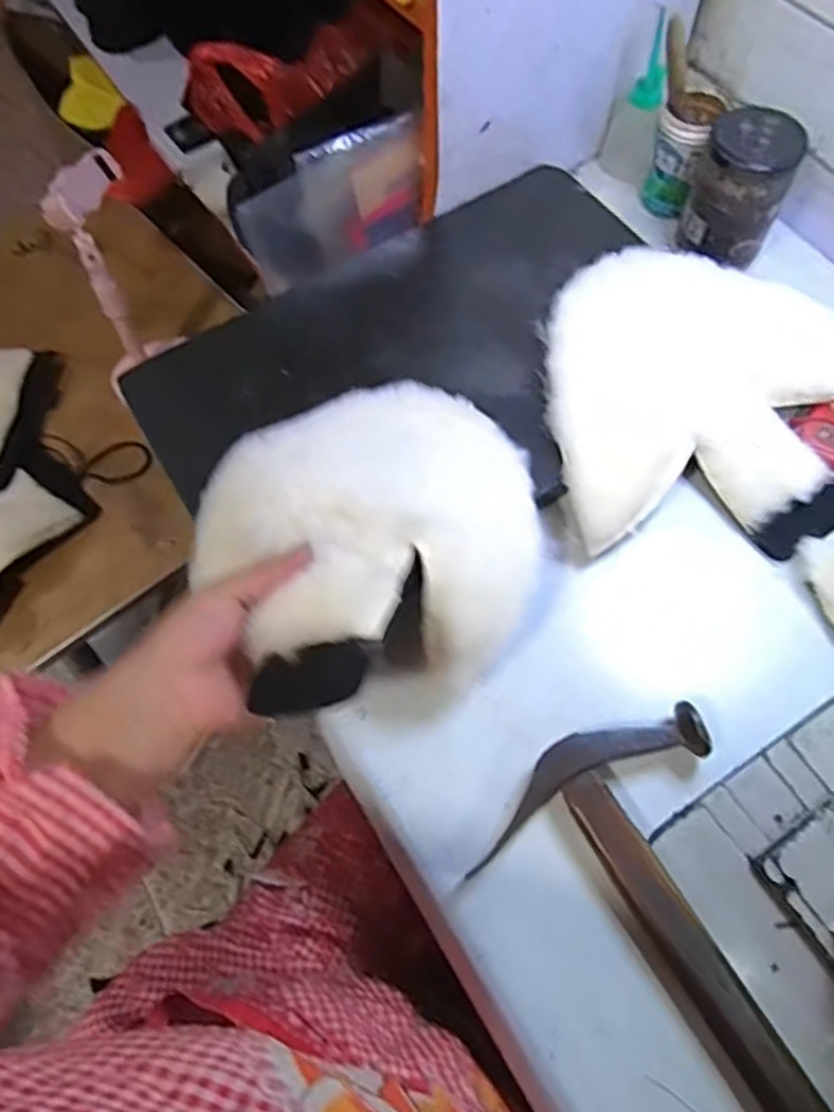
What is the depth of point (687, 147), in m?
0.541
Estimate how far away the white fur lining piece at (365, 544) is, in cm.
40.6
